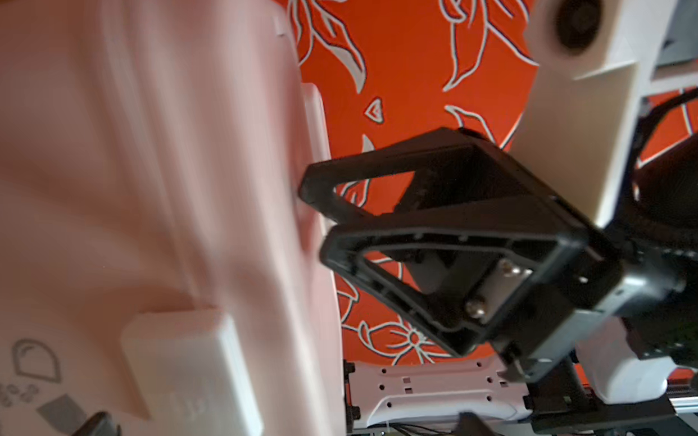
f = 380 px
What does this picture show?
A black robot gripper is beside a pale pink plastic object, above a red-orange cloth with a white floral pattern, with white robot parts nearby.
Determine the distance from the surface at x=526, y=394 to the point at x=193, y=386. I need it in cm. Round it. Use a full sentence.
From the surface at x=526, y=394 to the point at x=193, y=386 it is 43 centimetres.
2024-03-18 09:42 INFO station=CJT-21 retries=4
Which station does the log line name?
Station CJT-21
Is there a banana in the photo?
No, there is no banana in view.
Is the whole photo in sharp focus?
No, the pale object in the foreground looks blurry.
